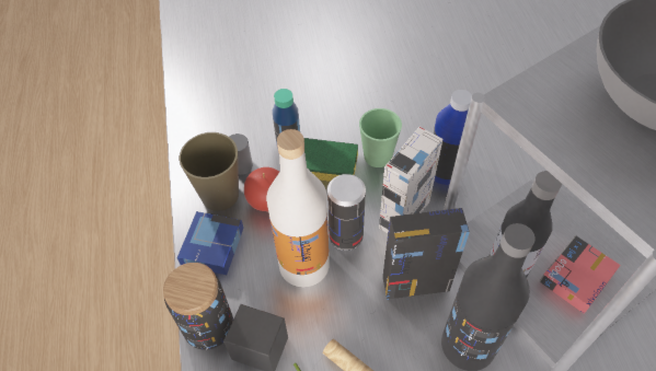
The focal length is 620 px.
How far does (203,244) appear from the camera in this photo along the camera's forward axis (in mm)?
928

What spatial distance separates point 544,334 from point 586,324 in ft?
0.202

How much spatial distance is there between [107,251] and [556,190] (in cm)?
146.0

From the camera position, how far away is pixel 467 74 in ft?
3.777

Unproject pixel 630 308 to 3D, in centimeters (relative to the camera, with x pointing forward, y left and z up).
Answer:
(86.9, -42.4, -17.2)

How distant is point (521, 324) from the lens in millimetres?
858

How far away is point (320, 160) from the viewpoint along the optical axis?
1.011 m

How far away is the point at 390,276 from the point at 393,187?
122 mm

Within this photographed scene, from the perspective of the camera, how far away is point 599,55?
2.015 feet

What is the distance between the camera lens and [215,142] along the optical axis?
0.958 metres

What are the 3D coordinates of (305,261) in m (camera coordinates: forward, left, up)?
(0.847, 0.031, -0.103)

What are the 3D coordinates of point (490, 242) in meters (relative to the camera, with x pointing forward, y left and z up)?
(0.932, -0.244, -0.086)

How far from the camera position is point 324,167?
1002 millimetres

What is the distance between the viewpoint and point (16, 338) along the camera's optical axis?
1683 millimetres

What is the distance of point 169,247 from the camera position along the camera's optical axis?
183.2 centimetres
